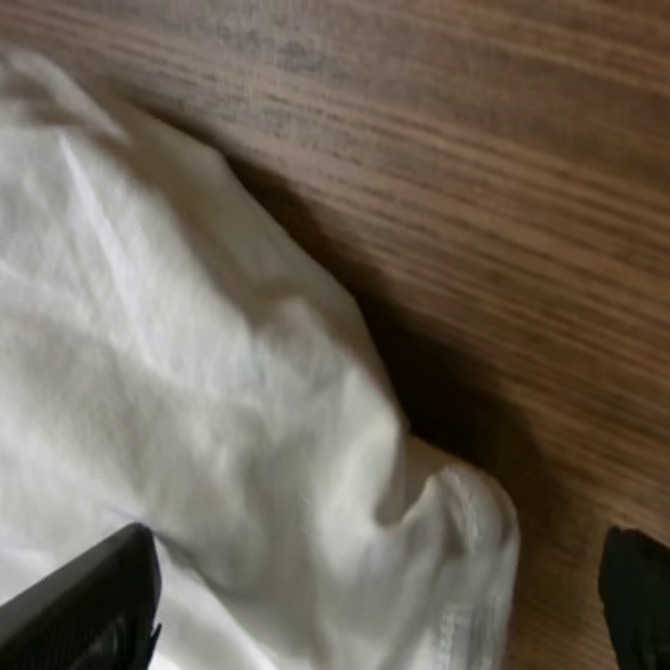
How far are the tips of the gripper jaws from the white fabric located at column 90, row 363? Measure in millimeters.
Close to 56 mm.
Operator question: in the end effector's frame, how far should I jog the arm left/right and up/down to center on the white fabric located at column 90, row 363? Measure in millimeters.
Shift 47 mm to the left and 28 mm up.
